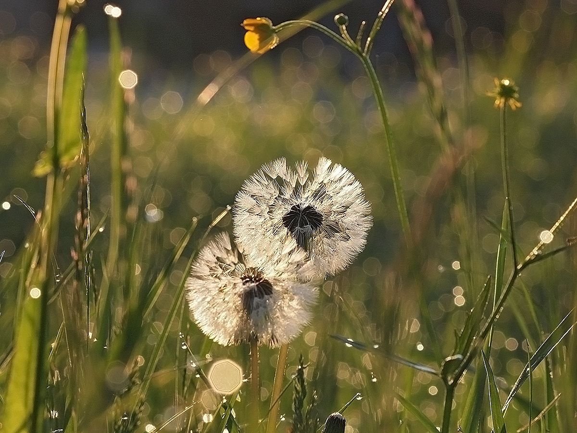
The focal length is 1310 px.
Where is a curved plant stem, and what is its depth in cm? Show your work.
Location: (378, 98)
Endpoints: (341, 29), (410, 244)
Span in pixels = sqrt((410 - 341)^2 + (244 - 29)^2) = 226 px
Actual span ≈ 7.3 cm
Depth = focal length * actual span / span in pixels = 1310 * 7.3 / 226 = 42.3 cm
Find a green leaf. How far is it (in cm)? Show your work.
Location: (68, 108)
Endpoints: (49, 172), (83, 26)
Span in pixels = sqrt((83 - 49)^2 + (172 - 26)^2) = 150 px
Actual span ≈ 4.3 cm
Depth = focal length * actual span / span in pixels = 1310 * 4.3 / 150 = 37.6 cm
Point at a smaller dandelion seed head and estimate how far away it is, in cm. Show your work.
Location: (248, 295)
Endpoints: (187, 280), (309, 310)
Span in pixels = sqrt((309 - 187)^2 + (310 - 280)^2) = 126 px
Actual span ≈ 4.2 cm
Depth = focal length * actual span / span in pixels = 1310 * 4.2 / 126 = 43.7 cm
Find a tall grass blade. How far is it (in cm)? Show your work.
Location: (115, 150)
Endpoints: (113, 275), (115, 19)
Span in pixels = sqrt((115 - 113)^2 + (275 - 19)^2) = 256 px
Actual span ≈ 8.2 cm
Depth = focal length * actual span / span in pixels = 1310 * 8.2 / 256 = 42.0 cm
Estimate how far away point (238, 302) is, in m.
0.433
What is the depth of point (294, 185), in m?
0.466
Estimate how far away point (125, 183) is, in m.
0.417
